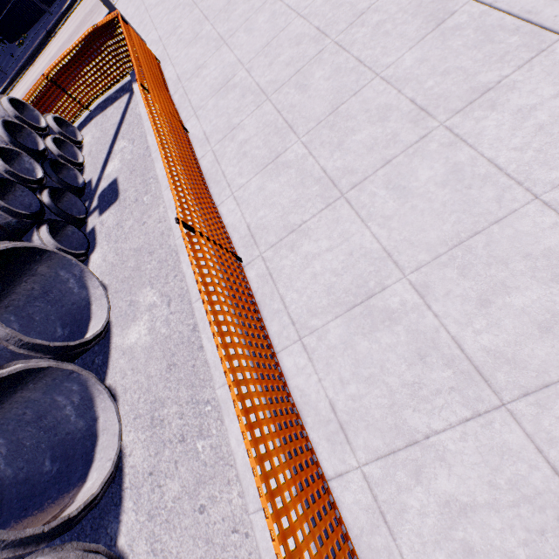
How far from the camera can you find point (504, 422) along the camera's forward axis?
2090 mm

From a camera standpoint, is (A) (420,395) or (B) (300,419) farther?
(B) (300,419)

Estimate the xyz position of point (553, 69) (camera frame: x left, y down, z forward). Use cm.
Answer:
(-262, -201, 268)

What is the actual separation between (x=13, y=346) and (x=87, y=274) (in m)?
1.83

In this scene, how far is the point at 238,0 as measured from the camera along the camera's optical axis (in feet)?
20.0

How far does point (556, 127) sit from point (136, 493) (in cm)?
611

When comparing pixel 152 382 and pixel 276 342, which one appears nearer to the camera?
pixel 276 342

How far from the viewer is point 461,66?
313 centimetres

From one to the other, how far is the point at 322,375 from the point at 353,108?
337 centimetres

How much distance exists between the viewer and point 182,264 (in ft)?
14.2

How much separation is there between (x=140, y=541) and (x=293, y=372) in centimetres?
288

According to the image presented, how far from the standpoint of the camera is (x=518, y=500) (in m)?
1.94

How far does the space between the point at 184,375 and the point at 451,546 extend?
319 centimetres

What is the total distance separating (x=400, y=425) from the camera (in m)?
2.39

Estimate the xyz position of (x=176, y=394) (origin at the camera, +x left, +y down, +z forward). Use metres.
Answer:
(1.40, 1.56, 3.80)

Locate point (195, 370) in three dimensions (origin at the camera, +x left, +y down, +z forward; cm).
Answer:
(114, 123, 378)

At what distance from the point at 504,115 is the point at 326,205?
191cm

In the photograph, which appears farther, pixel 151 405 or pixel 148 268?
pixel 148 268

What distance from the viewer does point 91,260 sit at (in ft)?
19.6

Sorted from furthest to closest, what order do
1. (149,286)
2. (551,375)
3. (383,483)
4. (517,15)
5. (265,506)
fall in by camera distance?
1. (149,286)
2. (517,15)
3. (383,483)
4. (551,375)
5. (265,506)

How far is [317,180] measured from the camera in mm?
3600

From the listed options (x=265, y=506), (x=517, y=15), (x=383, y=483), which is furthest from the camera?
(x=517, y=15)

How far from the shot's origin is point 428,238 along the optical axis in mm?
2742
